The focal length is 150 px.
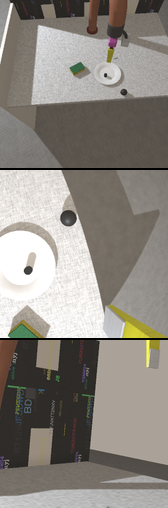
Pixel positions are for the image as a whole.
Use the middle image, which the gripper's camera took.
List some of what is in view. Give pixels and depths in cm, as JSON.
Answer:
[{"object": "ball", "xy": [68, 217], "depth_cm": 36.0}, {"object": "plate", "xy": [14, 262], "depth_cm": 36.6}, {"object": "cap", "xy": [28, 270], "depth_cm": 35.3}, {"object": "sponge", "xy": [26, 337], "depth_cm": 35.0}]

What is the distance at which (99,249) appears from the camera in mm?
1087

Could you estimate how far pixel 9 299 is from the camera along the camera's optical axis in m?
0.367

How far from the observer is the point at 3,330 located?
36.2cm

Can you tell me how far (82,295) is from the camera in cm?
41.6

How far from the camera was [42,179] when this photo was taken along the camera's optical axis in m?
0.384

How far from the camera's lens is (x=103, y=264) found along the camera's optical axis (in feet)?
3.602

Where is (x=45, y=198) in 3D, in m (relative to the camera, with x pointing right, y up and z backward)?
(-0.101, 0.152, -0.386)

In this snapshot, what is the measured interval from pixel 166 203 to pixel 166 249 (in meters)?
0.424

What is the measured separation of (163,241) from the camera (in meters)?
1.234

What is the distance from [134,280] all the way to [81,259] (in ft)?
2.896

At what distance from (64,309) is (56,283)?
0.268ft

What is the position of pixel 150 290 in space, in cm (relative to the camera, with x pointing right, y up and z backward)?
(58.5, -30.2, -121.1)

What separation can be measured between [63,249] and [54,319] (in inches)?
7.86

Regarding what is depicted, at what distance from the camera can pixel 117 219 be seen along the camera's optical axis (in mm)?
1121
